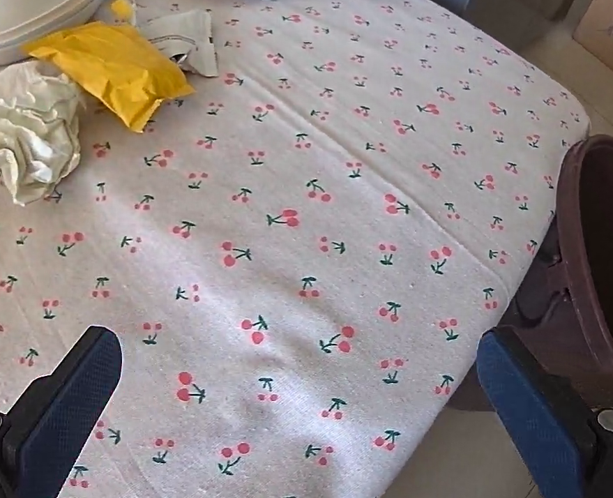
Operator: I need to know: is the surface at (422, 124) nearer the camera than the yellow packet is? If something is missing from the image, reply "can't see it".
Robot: No
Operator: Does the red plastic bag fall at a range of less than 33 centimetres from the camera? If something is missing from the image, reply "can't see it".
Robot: can't see it
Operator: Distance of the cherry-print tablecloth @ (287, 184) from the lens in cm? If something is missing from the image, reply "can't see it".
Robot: 24.8
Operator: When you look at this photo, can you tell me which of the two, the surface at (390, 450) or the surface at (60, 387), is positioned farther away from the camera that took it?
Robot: surface at (390, 450)
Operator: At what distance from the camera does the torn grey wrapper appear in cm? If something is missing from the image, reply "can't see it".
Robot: 28.3
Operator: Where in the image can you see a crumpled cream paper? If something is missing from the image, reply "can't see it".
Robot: (26, 135)
